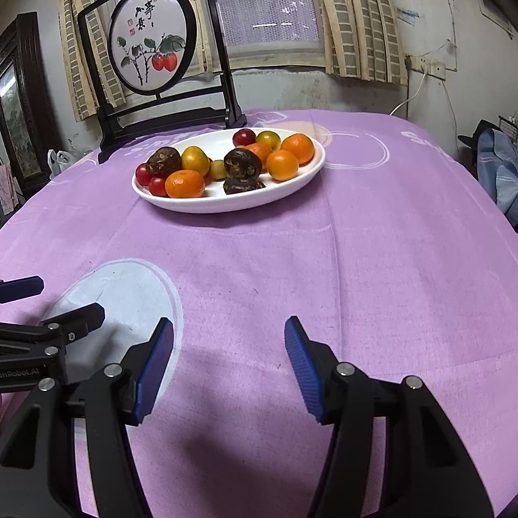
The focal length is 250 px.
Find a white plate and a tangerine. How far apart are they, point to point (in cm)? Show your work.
White plate: at (217, 144), depth ≈ 38.9 cm
Tangerine: at (186, 182), depth ≈ 24.9 cm
Offset across the image ≈ 11.9 cm
Depth offset = 38.9 - 24.9 = 14.0 cm
Straight-line distance = sqrt(offset across the image^2 + depth offset^2) = sqrt(11.9^2 + 14.0^2) = 18.4 cm
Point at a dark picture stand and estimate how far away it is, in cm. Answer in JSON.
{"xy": [230, 116], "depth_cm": 43.9}
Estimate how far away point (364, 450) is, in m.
0.04
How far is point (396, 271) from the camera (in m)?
0.16
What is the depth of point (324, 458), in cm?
8.9
